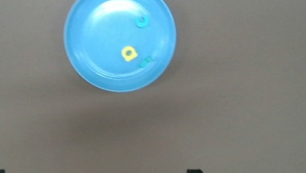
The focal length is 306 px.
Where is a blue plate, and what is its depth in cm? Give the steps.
Position in the image: (98, 37)
Edges: (64, 36), (176, 36)
Size in pixels = 176 − 64 = 112 px
Actual size ≈ 20.0 cm
Distance from the camera = focal length × actual size ÷ size in pixels = 306 × 20.0 ÷ 112 = 54.6 cm
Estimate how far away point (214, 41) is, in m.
0.57
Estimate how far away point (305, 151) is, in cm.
61.1
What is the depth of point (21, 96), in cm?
58.0
